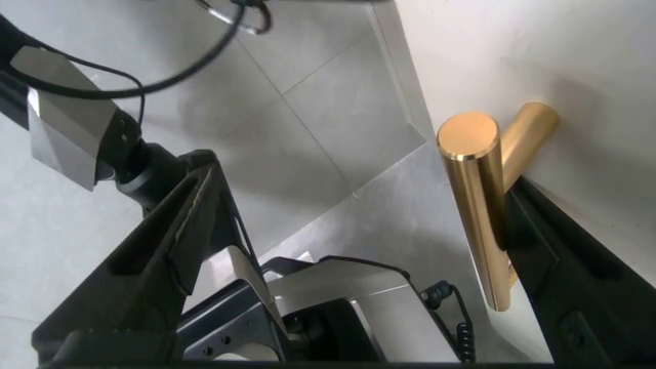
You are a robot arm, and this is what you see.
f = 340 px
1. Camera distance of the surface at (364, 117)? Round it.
Maybe 75 centimetres.
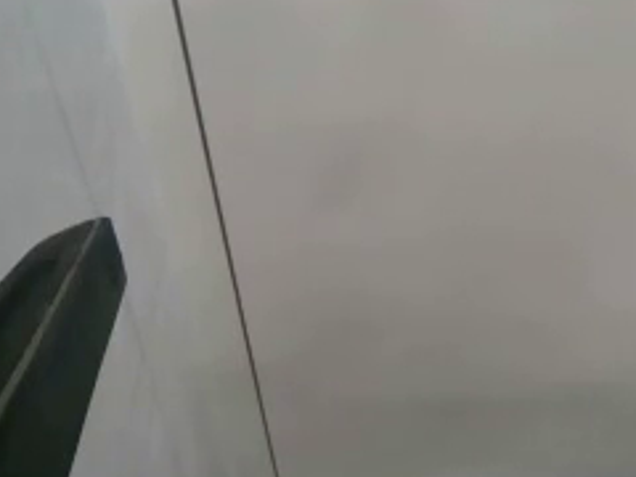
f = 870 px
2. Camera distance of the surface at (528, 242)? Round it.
Maybe 66 centimetres.
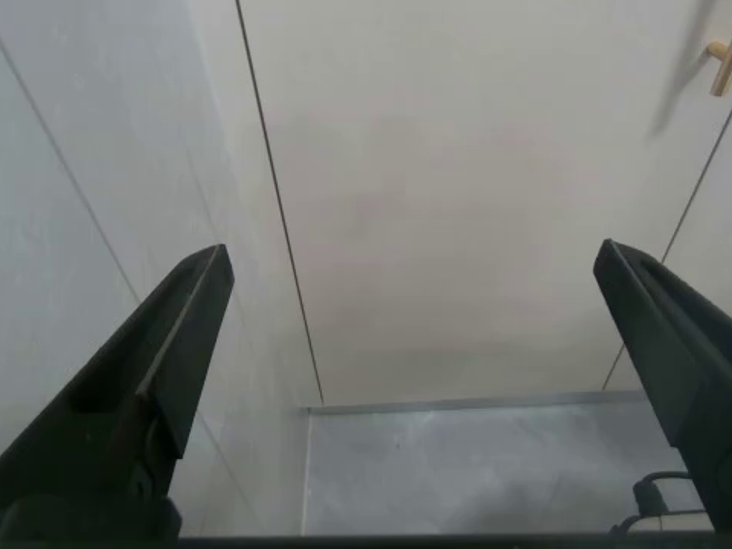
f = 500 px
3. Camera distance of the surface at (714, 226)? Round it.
Maybe 65 centimetres.
